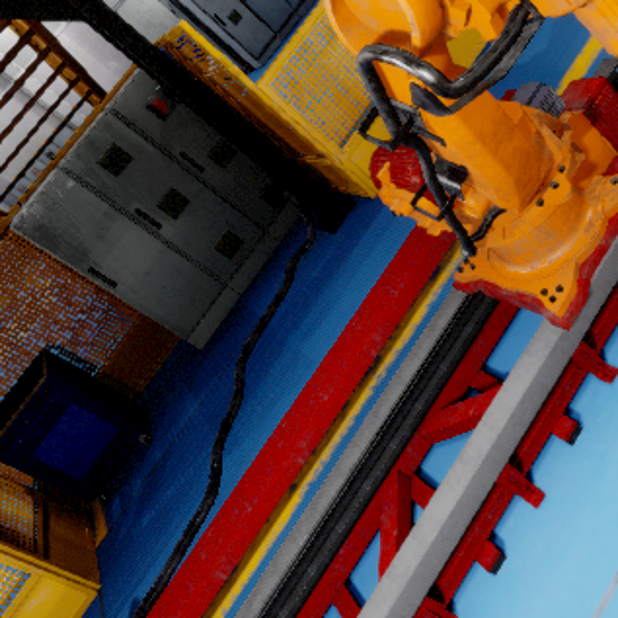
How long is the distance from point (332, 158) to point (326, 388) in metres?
2.56

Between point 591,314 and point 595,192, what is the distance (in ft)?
1.96

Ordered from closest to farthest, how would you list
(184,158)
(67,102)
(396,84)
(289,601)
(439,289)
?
(396,84), (289,601), (439,289), (184,158), (67,102)

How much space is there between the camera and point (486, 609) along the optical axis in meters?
2.85

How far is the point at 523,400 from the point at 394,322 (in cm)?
91

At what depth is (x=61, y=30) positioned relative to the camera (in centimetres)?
1991

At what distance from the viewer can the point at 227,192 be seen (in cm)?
631

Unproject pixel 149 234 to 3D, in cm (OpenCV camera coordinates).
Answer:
(-156, -76, 613)

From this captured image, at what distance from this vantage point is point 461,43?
555 centimetres

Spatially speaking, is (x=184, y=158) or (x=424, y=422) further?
(x=184, y=158)

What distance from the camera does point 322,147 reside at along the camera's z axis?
5.31 metres

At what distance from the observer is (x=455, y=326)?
350 centimetres

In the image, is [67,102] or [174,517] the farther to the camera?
[67,102]

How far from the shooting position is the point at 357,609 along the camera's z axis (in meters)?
3.29

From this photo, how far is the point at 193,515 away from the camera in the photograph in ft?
16.0

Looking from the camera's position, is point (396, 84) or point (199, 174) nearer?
point (396, 84)

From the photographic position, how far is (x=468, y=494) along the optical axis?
2.76m

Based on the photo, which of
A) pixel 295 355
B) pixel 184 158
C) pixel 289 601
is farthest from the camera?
pixel 184 158

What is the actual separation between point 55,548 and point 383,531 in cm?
348

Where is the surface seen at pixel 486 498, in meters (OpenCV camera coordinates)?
(0.81, 0.83, 2.96)

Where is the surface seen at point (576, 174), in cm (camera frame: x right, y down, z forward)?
(129, -65, 289)

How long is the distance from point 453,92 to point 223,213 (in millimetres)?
5093

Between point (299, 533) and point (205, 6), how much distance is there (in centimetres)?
1137
